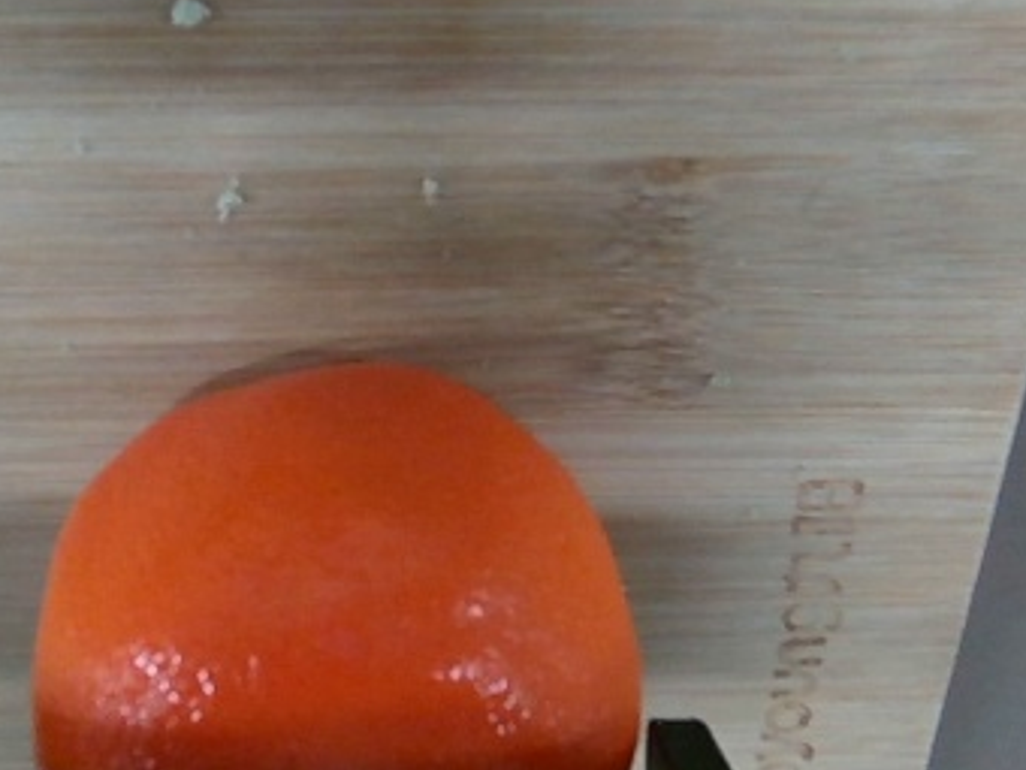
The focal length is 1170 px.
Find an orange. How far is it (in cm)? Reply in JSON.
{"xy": [339, 674], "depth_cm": 11.8}
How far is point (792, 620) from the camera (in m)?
0.183
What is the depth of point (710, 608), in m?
0.181
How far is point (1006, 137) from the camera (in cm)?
14.9
